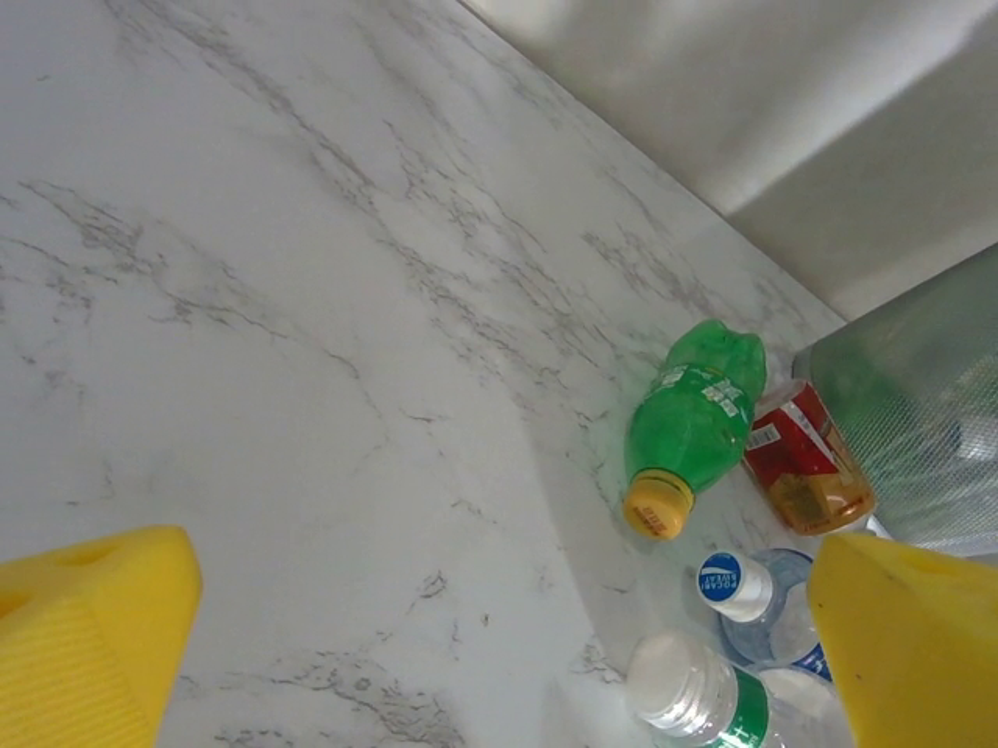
For someone facing the lens head-on, which arm, right or left, would have to reach across their body to touch the green plastic bottle at column 688, row 432?
1: right 2: left
1
If you pan a magnifier upward starting at the photo's bottom edge, which of the green plastic bottle at column 688, row 432 or the blue-capped bottle at column 757, row 591 does it pass over first?
1: the blue-capped bottle 2: the green plastic bottle
1
Turn the image a quarter turn anticlockwise: which of the blue-capped bottle at column 757, row 591 or the green plastic bottle at column 688, row 432 is then nearer the left-hand edge?
1: the green plastic bottle 2: the blue-capped bottle
1
If the photo were flipped horizontally, which side would the blue-capped bottle at column 757, row 591 be on, left or right?
1: left 2: right
1
